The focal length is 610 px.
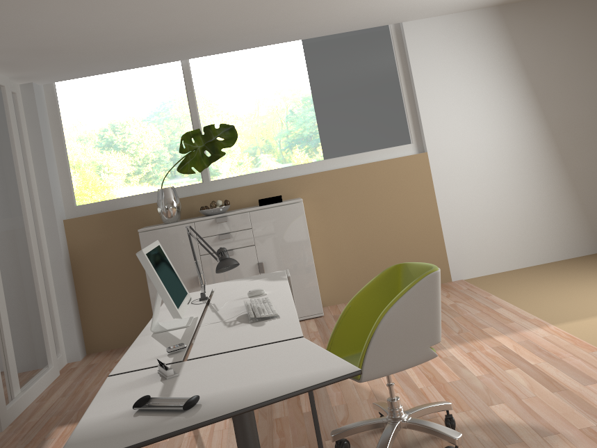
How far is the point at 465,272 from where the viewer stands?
244 inches

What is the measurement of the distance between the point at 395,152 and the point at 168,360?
4.06m

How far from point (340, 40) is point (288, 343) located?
4.24 meters

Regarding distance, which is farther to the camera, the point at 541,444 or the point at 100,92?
the point at 100,92

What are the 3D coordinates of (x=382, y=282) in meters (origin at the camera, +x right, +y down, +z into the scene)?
(0.42, 0.29, 3.11)

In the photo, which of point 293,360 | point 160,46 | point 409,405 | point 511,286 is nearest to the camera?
point 293,360

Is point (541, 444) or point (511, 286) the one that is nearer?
point (541, 444)

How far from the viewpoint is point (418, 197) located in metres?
6.10

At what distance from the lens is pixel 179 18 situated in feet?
14.3

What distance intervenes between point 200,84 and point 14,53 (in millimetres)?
1903

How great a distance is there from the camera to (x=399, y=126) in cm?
614

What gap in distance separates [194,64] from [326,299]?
2668mm

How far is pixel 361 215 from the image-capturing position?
19.9 ft

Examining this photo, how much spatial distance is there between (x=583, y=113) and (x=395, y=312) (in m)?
4.44

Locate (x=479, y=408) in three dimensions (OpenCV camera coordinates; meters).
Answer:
(0.92, 0.93, 3.27)

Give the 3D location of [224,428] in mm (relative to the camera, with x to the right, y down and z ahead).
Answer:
(-423, 1151, 3628)

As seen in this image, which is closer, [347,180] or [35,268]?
[35,268]

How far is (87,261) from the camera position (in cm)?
594

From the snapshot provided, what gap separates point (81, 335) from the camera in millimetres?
5950

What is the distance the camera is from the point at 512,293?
5.36 metres

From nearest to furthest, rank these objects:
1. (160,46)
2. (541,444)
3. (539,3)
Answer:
(541,444) → (160,46) → (539,3)

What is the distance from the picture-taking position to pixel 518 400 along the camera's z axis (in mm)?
3279

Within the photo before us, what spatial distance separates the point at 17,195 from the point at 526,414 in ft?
13.6
